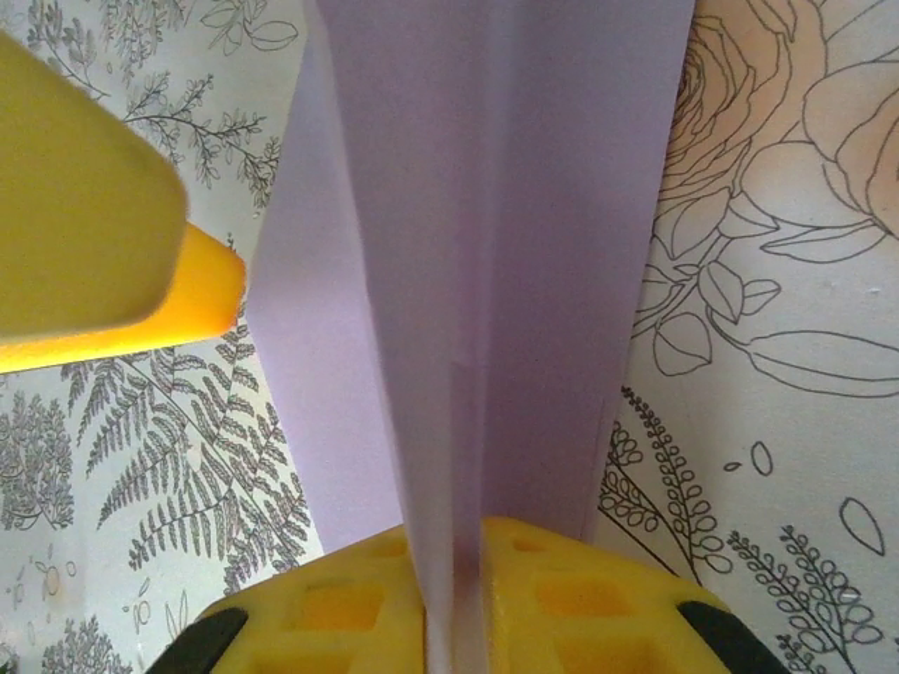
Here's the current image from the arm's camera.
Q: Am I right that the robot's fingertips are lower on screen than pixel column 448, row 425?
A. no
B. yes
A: B.
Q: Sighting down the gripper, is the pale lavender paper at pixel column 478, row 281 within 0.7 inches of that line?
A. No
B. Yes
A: A.
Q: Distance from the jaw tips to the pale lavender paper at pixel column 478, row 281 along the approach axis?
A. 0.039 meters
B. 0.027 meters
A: B.
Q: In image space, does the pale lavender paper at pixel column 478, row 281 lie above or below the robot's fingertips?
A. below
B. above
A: B.
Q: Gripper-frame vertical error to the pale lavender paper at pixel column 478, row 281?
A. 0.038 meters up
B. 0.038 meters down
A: A.
